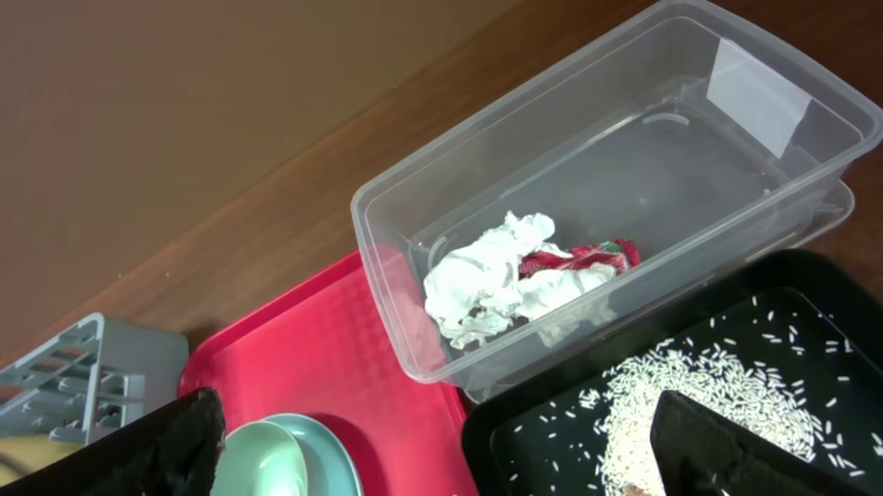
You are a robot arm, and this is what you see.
Quick one: depth of the black tray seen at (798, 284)? A rough figure will do. Close to 306 mm.
What side-to-side motion aligns the claw with the black tray? A rough figure will do. 248 mm to the right or so.
